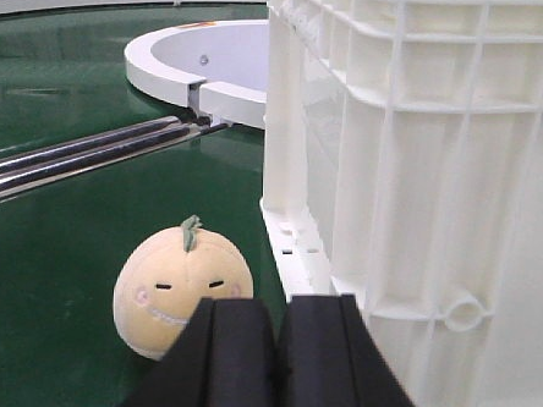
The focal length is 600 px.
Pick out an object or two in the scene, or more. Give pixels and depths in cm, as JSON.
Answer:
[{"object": "box", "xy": [486, 163], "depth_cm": 23.4}, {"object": "cream ball", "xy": [182, 291], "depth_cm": 32.5}]

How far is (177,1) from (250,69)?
0.613 meters

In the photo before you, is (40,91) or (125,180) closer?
(125,180)

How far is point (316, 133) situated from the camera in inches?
15.03

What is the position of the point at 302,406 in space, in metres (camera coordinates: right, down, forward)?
(0.004, 0.028, 0.083)

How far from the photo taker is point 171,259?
333 mm

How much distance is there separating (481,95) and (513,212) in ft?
0.159

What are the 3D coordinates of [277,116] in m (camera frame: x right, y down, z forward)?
(0.004, -0.068, 0.469)

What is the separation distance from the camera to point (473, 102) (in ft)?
0.728

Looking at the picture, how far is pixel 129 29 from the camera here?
128.4cm

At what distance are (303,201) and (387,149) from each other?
0.238 meters

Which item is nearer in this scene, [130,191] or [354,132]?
[354,132]

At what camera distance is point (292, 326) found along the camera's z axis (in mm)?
99

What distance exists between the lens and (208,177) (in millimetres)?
588

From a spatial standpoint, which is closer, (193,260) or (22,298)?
(193,260)

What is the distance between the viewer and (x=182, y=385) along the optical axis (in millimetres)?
85

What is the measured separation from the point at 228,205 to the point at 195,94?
0.270 metres

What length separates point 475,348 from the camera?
0.273m
